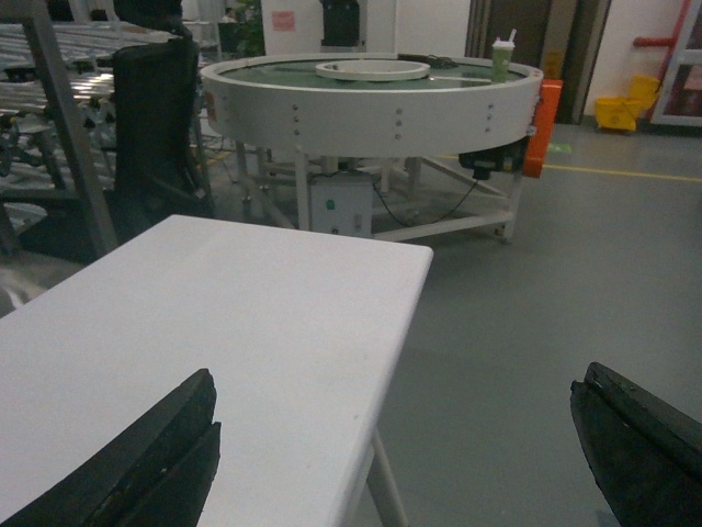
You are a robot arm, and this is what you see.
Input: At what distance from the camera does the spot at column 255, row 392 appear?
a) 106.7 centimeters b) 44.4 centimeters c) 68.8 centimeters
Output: b) 44.4 centimeters
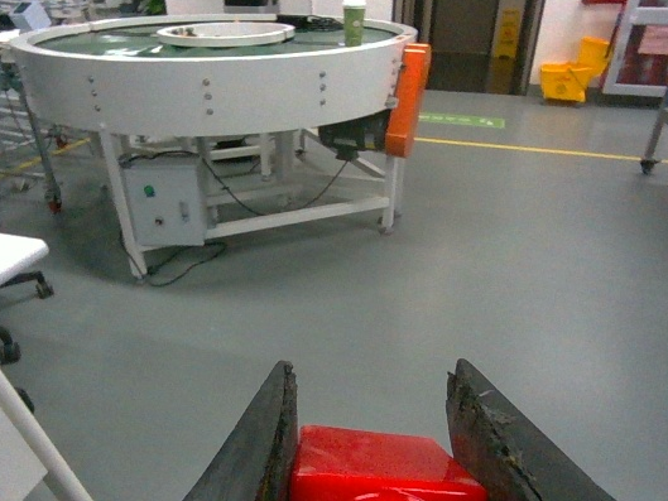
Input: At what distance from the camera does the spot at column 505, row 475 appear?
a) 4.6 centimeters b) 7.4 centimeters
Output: b) 7.4 centimeters
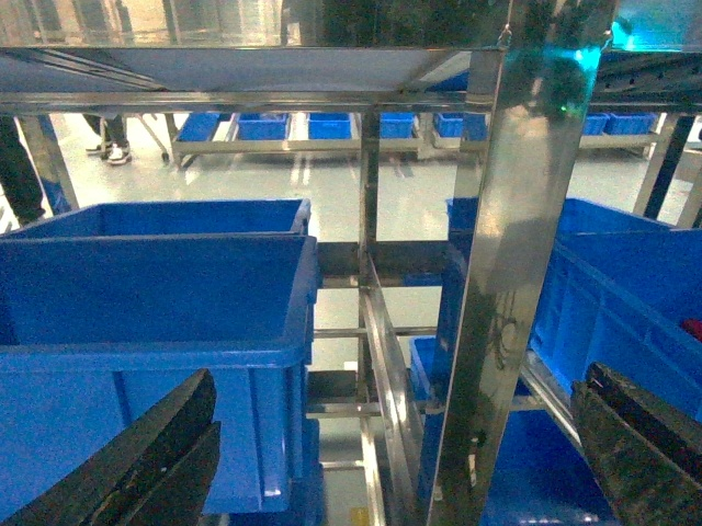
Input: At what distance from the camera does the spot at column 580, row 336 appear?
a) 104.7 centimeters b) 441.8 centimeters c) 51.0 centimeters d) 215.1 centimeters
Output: c) 51.0 centimeters
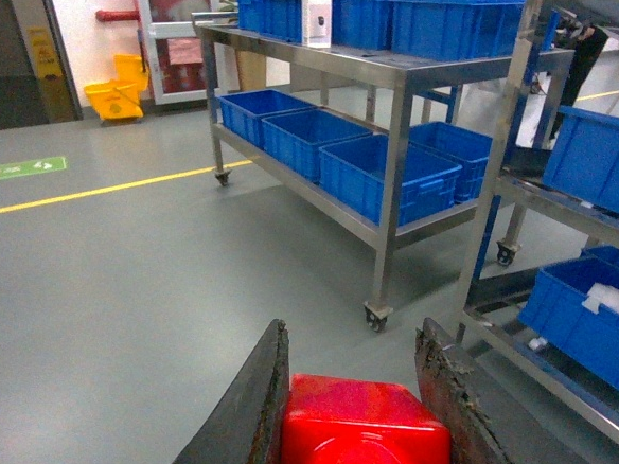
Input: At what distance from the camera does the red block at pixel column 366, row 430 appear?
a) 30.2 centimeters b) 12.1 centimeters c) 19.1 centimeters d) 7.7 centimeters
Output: d) 7.7 centimeters
